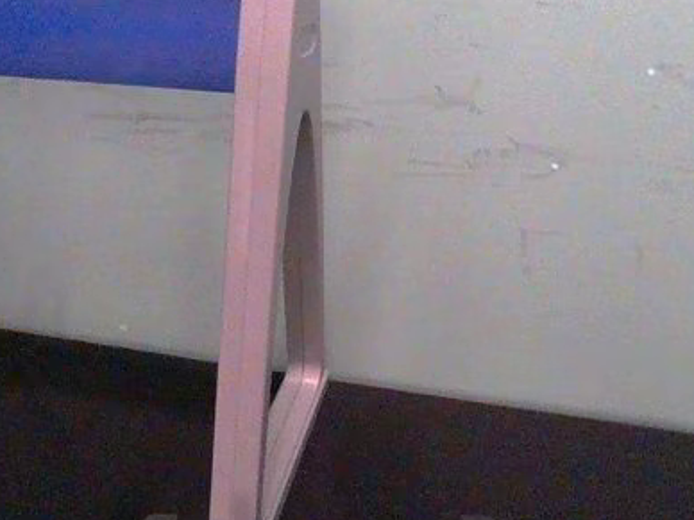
> Give the depth of the spot at pixel x=367, y=97 relative to the camera. Measure in cm. Number only.
39.7
> Distance of the spot at pixel x=138, y=508 from the lens (cm)? Number only.
33.9
> What is the true 3D distance from the spot at pixel x=199, y=381 to the spot at pixel x=33, y=174 (cm)? Number only.
17.3
> The spot at pixel x=199, y=381: less than 80 centimeters from camera?
yep
